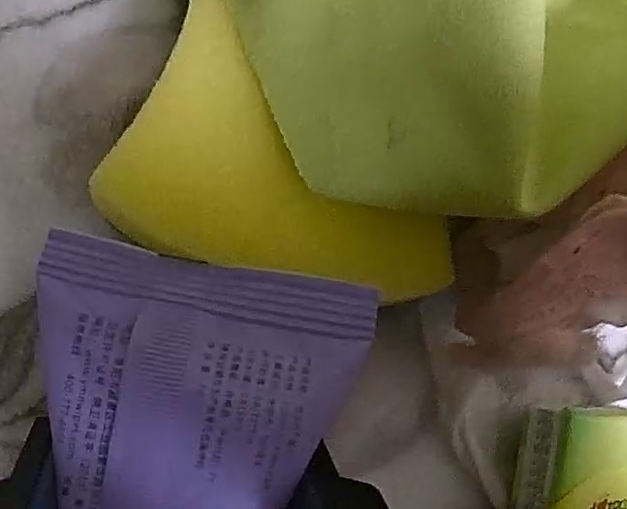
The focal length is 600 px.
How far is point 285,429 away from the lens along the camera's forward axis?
9.9 centimetres

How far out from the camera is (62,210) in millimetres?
128

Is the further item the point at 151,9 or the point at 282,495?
the point at 151,9

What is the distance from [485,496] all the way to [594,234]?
86 mm

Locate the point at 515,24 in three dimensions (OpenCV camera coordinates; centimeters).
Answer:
(3.6, -3.9, 9.4)

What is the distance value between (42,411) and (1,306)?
0.026 metres

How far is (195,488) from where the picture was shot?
97 millimetres

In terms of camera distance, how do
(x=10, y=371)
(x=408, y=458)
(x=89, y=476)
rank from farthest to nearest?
(x=408, y=458) → (x=10, y=371) → (x=89, y=476)

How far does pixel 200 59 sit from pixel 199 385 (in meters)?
0.062

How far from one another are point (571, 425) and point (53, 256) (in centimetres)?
12.5

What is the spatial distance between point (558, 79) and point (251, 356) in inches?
3.06

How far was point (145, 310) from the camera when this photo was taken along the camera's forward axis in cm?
9.5

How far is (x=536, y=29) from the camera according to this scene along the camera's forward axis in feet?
0.313

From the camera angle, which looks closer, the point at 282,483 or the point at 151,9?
the point at 282,483

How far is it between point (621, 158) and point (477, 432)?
0.083 meters

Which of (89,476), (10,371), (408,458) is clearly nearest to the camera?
(89,476)

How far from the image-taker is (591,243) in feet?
0.334

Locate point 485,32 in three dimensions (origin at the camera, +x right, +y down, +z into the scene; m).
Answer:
(0.031, -0.037, 0.094)

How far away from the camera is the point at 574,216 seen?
10.6cm

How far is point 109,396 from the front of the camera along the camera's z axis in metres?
0.094

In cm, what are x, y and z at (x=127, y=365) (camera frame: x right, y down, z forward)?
(-3.1, 1.9, 9.4)

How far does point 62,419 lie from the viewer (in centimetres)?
9.3

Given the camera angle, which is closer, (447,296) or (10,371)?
(10,371)
